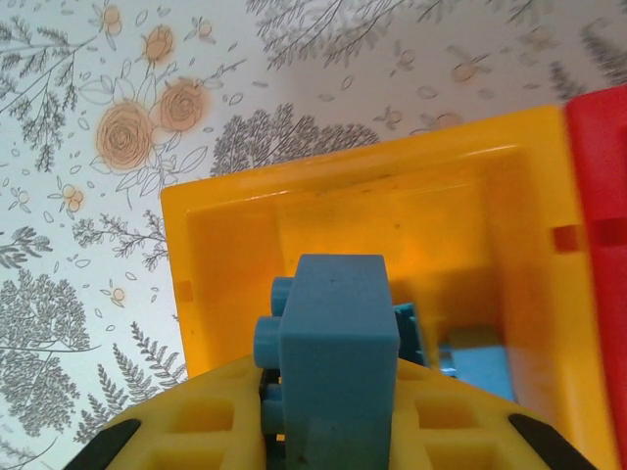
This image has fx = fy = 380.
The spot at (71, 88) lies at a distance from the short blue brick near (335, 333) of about 10 inches.
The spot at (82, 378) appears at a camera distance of 9 inches.
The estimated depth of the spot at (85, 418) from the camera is 9 inches.
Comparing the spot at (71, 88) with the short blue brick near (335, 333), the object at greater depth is the spot at (71, 88).
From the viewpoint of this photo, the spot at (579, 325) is 4 inches away.
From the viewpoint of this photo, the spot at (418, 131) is 7 inches away.
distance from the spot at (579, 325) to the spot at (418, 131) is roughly 4 inches
